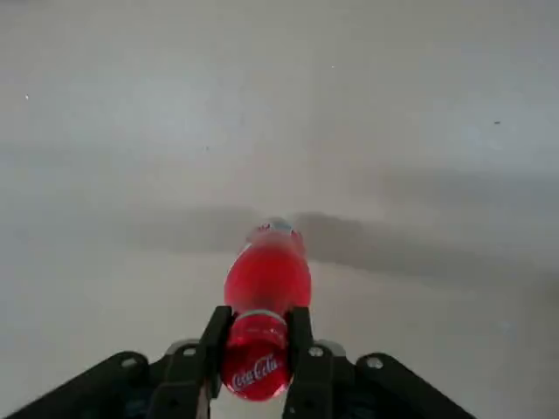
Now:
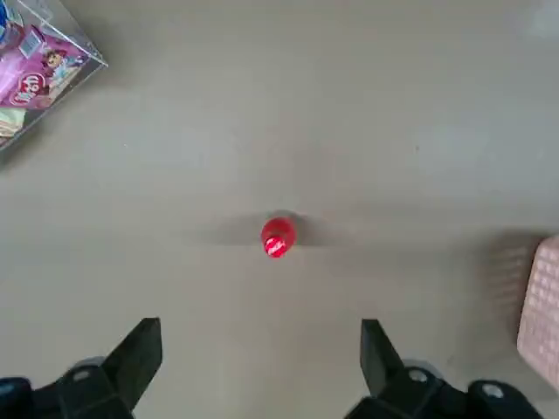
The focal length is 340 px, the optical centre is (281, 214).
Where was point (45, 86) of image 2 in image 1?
out of view
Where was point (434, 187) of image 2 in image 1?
[519, 192]
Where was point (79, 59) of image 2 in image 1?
out of view
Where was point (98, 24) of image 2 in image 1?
out of view
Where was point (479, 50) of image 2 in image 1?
out of view
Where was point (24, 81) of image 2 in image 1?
out of view
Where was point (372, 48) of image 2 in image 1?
out of view
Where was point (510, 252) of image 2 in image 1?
out of view
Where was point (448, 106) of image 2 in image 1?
out of view
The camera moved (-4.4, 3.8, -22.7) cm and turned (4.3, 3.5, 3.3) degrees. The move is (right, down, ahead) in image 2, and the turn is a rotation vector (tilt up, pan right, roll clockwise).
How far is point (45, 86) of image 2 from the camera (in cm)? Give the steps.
Match in image 1: out of view, so can't triangulate
Estimated depth ≈ 53.7 cm
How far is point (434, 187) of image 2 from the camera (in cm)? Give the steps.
Match in image 1: (519, 192)
Lens distortion: small
With the camera's turn undone = (519, 192) rotated by (-4.3, -3.5, -3.3) degrees = (488, 205)
Shift in x = 488 - 434 = 54 px
Pixels from centre = 488 - 281 = 207 px
Depth = (focal length · move right - pixels from centre · move ahead) / shift = (340 · (-4.4) - 207 · (-22.7)) / 54 = (-1496 - (-4698.9)) / 54 = 3202.9 / 54 = 59.3 cm
